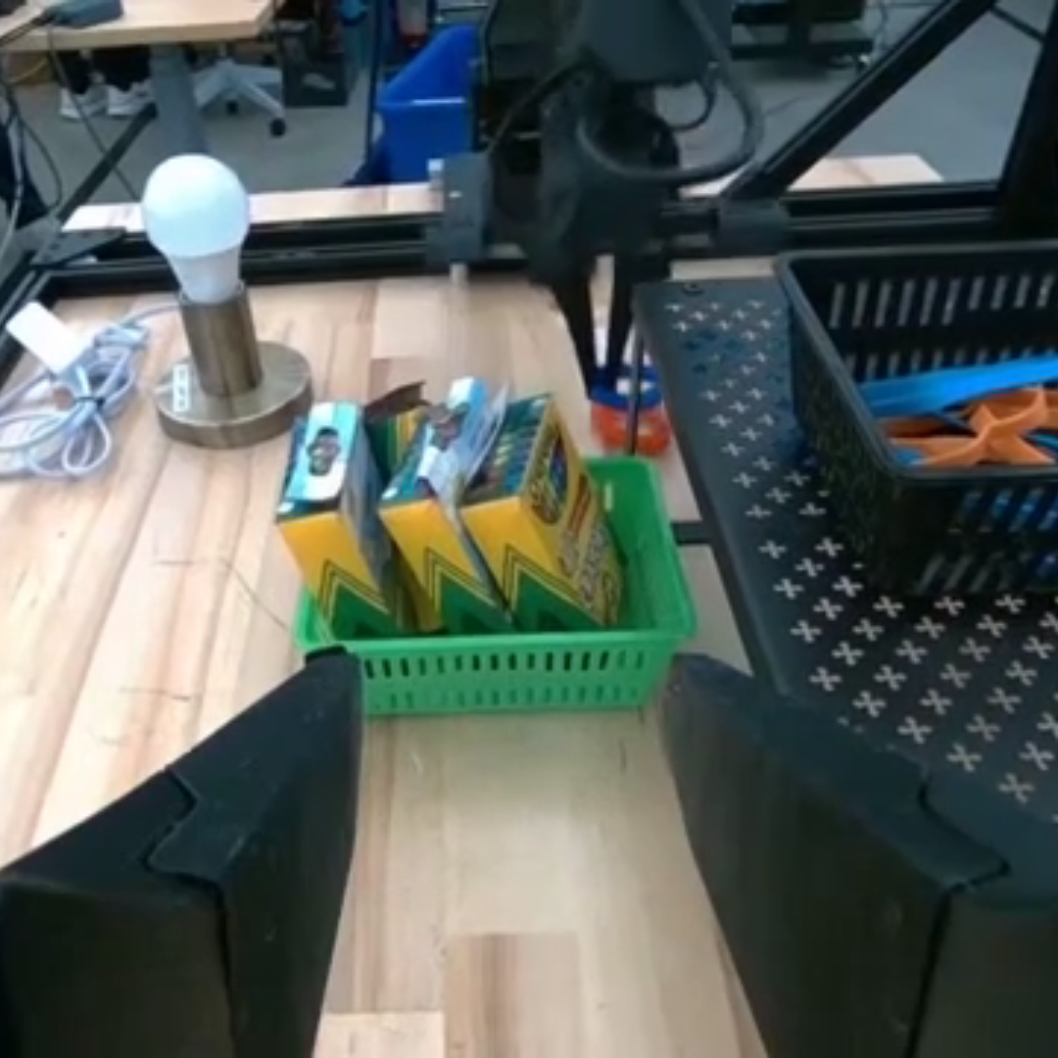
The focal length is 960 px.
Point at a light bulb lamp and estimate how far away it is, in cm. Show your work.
Location: (233, 395)
Edges: (216, 160), (237, 444)
Size in pixels = sqrt((237 - 216)**2 + (444 - 160)**2) = 285 px
Physical size ~ 15.6 cm
Distance from the camera = focal length * physical size / size in pixels = 960 * 15.6 / 285 = 52.5 cm
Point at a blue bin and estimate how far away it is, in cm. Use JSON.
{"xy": [421, 104], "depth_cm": 175.8}
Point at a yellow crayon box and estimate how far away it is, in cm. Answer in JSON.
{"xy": [533, 501], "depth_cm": 36.4}
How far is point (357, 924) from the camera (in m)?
0.337
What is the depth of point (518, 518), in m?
0.361
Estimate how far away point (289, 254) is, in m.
0.726
